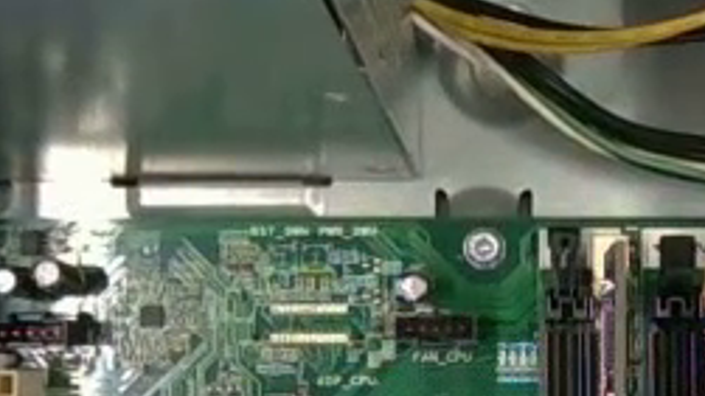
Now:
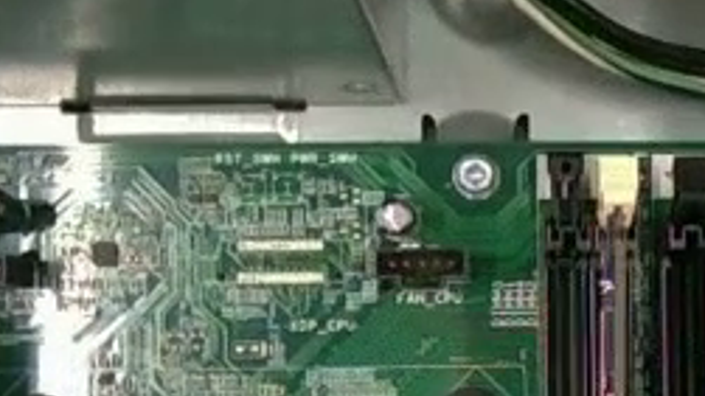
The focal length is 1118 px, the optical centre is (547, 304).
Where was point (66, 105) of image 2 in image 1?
[115, 179]
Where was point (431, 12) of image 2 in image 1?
[443, 95]
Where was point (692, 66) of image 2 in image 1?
[678, 149]
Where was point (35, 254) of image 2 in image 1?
[89, 315]
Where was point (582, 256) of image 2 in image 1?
[578, 323]
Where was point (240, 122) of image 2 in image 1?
[272, 196]
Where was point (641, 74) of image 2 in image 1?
[633, 159]
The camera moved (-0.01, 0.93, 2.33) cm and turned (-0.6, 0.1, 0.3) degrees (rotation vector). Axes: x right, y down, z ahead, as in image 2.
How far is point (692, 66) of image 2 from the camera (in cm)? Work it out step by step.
Same point in image 1: (678, 149)
Lens distortion: small
With the camera's turn undone = (678, 149) rotated by (0.6, -0.1, -0.3) degrees = (675, 136)
Shift in y = 136 − 66 = 70 px
Pixels from centre = 136 − 304 = -168 px
Depth = (focal length × move down − pixels from centre × move ahead) / shift = (1118 × 0.93 − (-168) × 2.33) / 70 = (1039.74 − (-391.44)) / 70 = 1431.18 / 70 = 20.4 cm
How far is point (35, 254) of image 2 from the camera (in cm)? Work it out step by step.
Same point in image 1: (89, 315)
Lens distortion: small
With the camera's turn undone = (89, 315) rotated by (0.6, -0.1, -0.3) degrees = (87, 306)
Shift in x = 87 − 35 = 52 px
Pixels from centre = 87 − 547 = -460 px
Depth = (focal length × move right − pixels from centre × move ahead) / shift = (1118 × (-0.01) − (-460) × 2.33) / 52 = (-11.18 − (-1071.8)) / 52 = 1060.62 / 52 = 20.4 cm
